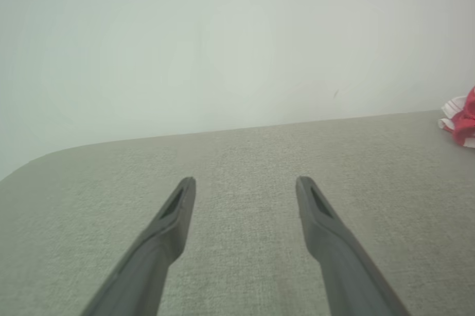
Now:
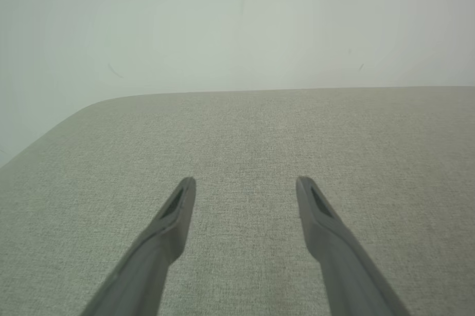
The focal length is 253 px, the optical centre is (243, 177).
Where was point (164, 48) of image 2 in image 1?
[118, 90]
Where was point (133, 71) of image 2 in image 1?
[86, 116]
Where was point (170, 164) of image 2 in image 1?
[96, 261]
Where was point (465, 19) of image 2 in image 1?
[439, 37]
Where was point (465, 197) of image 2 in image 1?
out of view
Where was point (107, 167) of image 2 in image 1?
[17, 268]
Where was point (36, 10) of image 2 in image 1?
out of view
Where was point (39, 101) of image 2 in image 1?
out of view
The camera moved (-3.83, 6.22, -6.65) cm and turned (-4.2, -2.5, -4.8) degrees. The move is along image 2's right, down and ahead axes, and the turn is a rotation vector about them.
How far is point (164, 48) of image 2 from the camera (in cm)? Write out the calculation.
In image 1: (118, 90)
Lens distortion: small
Corrected for the turn = (118, 90) rotated by (4.2, 2.5, 4.8) degrees = (136, 61)
Parallax in x = 136 - 164 = -28 px
Pixels from centre = 136 - 243 = -107 px
Depth = (focal length * move right - pixels from centre * move ahead) / parallax = (253 * (-3.83) - (-107) * (-6.65)) / (-28) = (-968.99 - 711.55) / (-28) = -1680.54 / (-28) = 60.0 cm
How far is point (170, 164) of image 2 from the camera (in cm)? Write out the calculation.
In image 1: (96, 261)
Lens distortion: small
Corrected for the turn = (96, 261) rotated by (4.2, 2.5, 4.8) degrees = (108, 228)
Parallax in y = 228 - 164 = 64 px
Pixels from centre = 228 - 177 = 51 px
Depth = (focal length * move down - pixels from centre * move ahead) / parallax = (253 * 6.22 - 51 * (-6.65)) / 64 = (1573.66 - (-339.15)) / 64 = 1912.81 / 64 = 29.9 cm
